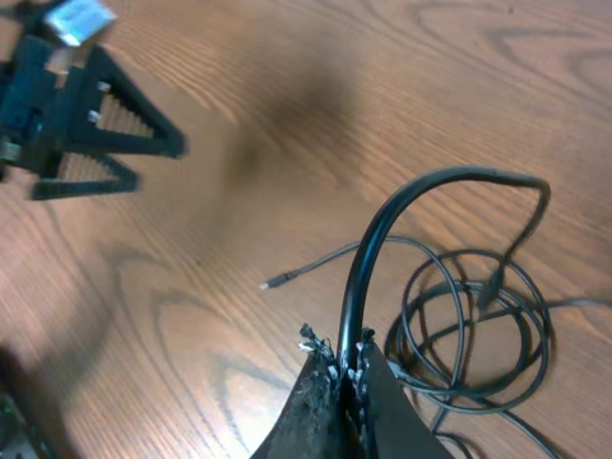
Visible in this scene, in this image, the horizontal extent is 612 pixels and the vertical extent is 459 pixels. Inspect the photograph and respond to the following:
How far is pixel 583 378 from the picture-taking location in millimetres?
301

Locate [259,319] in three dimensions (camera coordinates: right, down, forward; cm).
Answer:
(-4.5, 8.8, 41.2)

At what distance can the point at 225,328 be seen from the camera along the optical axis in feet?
1.38

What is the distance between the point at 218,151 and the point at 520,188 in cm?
34.5

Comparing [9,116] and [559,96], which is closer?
[9,116]

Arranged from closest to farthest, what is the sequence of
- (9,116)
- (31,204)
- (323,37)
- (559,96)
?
(9,116), (559,96), (323,37), (31,204)

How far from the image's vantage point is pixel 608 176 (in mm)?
351

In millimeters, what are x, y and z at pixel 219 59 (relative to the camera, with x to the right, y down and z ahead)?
(-119, -239, 587)

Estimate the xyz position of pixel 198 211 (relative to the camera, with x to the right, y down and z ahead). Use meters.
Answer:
(-0.124, -0.022, 0.491)

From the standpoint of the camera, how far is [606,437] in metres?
0.28

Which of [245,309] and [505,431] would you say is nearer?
[505,431]

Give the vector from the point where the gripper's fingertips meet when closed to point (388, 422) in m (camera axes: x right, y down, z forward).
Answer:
(0.006, -0.005, -0.033)

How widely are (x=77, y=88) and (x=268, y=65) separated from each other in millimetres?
347

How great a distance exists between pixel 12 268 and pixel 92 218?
0.407ft

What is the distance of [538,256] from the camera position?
34.6 centimetres

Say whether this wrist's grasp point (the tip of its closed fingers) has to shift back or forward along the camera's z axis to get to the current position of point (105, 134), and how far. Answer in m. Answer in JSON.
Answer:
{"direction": "forward", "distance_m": 0.159}

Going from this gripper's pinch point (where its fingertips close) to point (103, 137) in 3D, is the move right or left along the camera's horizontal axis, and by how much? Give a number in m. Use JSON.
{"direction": "left", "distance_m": 0.126}

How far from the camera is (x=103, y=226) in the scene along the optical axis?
530 mm

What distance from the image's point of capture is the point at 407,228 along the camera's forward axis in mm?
397

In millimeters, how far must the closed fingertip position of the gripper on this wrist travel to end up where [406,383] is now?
276

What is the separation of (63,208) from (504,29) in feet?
1.94

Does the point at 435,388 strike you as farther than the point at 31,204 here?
No

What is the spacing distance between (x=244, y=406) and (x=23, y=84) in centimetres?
29.9

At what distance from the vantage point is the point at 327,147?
46.6cm

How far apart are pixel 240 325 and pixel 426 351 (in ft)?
0.59

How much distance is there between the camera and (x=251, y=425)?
0.37m

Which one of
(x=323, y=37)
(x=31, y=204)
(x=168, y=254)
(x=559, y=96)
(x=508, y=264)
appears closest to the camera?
(x=508, y=264)
